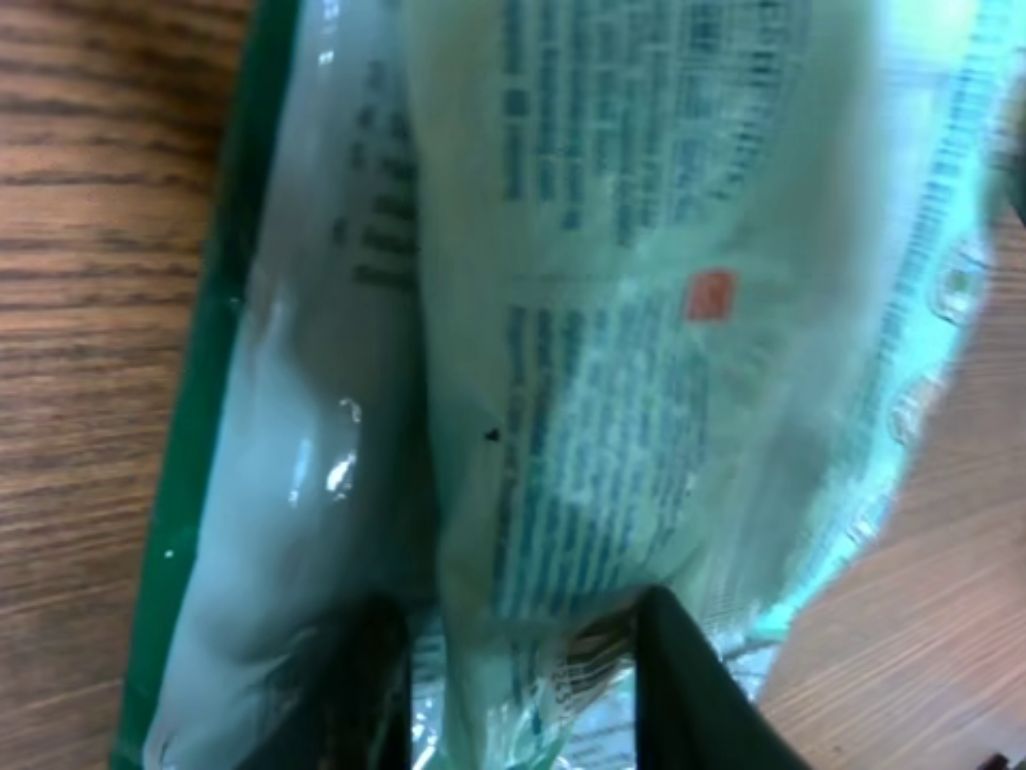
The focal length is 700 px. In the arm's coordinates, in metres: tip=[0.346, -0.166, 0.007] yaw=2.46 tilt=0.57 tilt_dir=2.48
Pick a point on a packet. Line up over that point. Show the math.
Packet: pixel (293, 503)
Spot straight below the gripper: (532, 632)
Offset right in the image: about -0.025 m
Offset up in the image: about 0.021 m
Image right, in the arm's axes = (cos(yaw), sin(yaw)) = (cos(2.46), sin(2.46)) = (-0.777, 0.630)
Image up, in the arm's axes = (-sin(yaw), cos(yaw)) = (-0.630, -0.777)
Move = offset right * image right + offset up * image up = -0.025 * (-0.777, 0.630) + 0.021 * (-0.630, -0.777) = (0.006, -0.032) m
Target = tip + move = (0.346, -0.166) + (0.006, -0.032) = (0.352, -0.198) m
Distance to move = sqrt(0.006^2 + (-0.032)^2) = 0.033 m
Already lined up (within 0.02 m)? 0.033 >= 0.02, so no
